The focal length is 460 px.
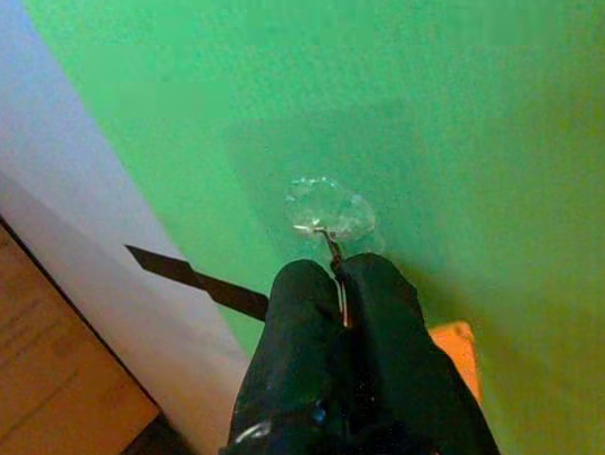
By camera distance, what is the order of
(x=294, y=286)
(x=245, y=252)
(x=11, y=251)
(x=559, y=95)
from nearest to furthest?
(x=559, y=95)
(x=294, y=286)
(x=245, y=252)
(x=11, y=251)

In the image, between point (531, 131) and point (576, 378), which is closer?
point (531, 131)

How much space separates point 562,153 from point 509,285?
29mm

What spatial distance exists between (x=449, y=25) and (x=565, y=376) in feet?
0.238

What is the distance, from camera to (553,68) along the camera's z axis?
62mm

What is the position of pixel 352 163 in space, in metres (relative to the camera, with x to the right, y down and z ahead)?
(0.010, -0.013, 0.094)

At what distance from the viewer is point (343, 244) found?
109mm

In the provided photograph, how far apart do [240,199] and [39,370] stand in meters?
0.465

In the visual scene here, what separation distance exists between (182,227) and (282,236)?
0.175 ft

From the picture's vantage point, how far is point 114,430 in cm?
54.3

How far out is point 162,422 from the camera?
610 millimetres

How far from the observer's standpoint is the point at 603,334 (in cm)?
8.2

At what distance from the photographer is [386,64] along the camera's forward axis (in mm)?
75

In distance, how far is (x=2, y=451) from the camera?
46.3 cm

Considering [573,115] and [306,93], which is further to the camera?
[306,93]

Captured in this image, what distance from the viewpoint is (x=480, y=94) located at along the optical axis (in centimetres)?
7.0

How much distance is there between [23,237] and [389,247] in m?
0.443

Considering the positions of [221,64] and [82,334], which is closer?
[221,64]

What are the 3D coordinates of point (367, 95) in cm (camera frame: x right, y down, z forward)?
(1.1, -2.3, 8.1)

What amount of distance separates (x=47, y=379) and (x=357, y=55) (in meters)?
0.528

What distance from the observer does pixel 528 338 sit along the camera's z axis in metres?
0.092

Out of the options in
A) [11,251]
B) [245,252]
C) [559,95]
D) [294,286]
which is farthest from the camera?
[11,251]

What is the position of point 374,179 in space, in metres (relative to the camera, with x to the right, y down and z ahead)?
(0.014, -0.010, 0.092)
